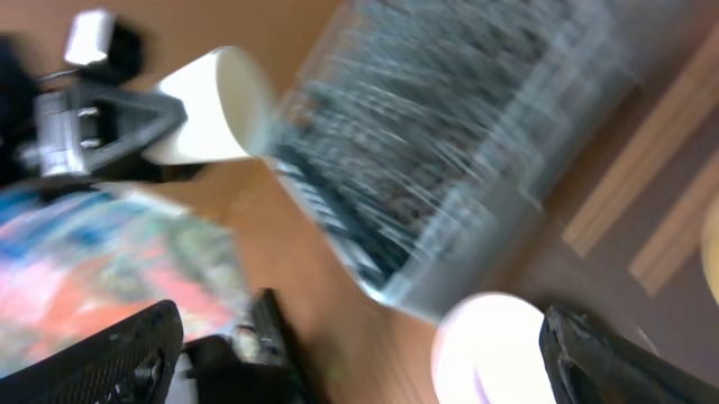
What is the range offset of point (517, 95) behind point (658, 334)?
[A] 166 mm
[B] 265 mm
Answer: [A]
Work out how far point (633, 241) is from the camera's viewpoint.
[A] 166 mm
[B] 92 mm
[C] 302 mm
[D] 548 mm
Answer: [C]
How far back from the lens is point (493, 74)?
[A] 471 mm
[B] 988 mm
[C] 225 mm
[D] 2072 mm
Answer: [A]
Depth check: is point (684, 274) in front of point (622, 376) from the camera's point of view?
[A] Yes
[B] No
Answer: [B]
How far does point (124, 293) lie from the point of view of this shot?
[A] 515 mm
[B] 928 mm
Answer: [B]
For the log: distance between point (684, 274) and point (517, 95)?
[A] 117 mm
[B] 250 mm
[C] 55 mm
Answer: [B]
